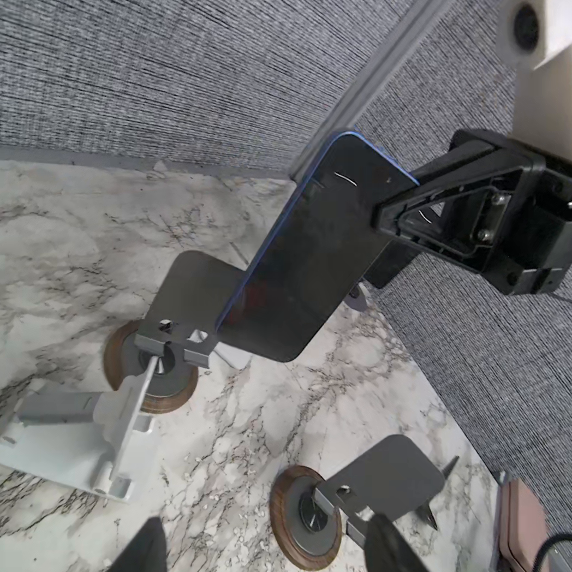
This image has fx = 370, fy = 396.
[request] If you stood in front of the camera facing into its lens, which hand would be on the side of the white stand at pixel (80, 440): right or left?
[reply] Right.
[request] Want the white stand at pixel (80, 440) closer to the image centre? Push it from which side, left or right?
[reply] Left.
